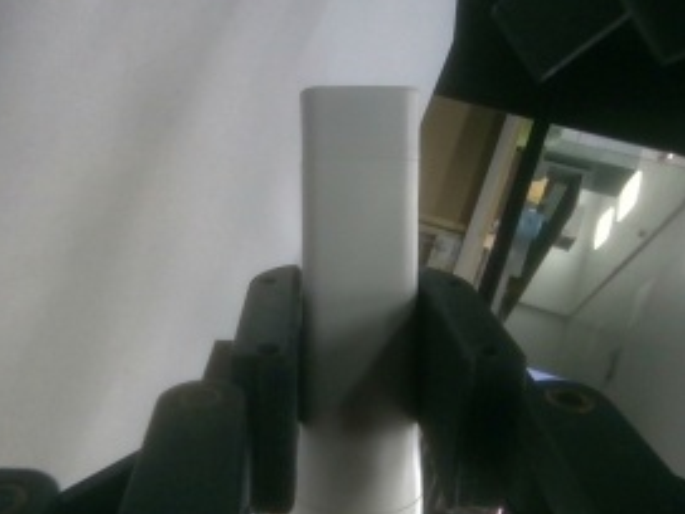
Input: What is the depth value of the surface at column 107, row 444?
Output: 17.9 cm
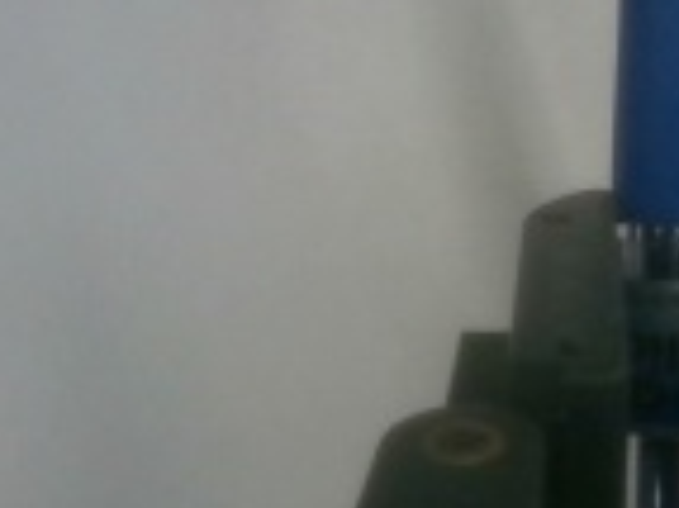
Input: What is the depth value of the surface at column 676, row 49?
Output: 7.9 cm
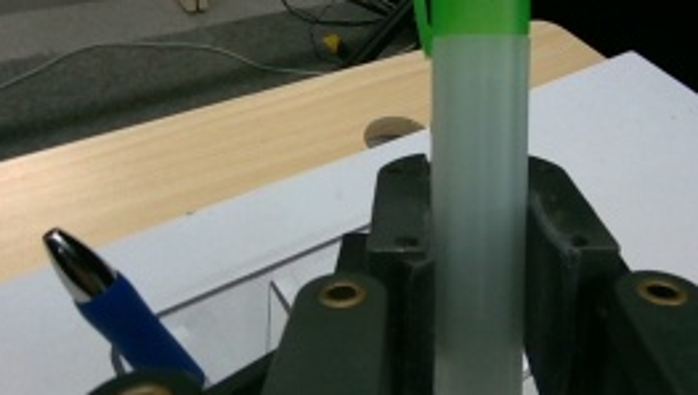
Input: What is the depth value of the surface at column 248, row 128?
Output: 38.6 cm
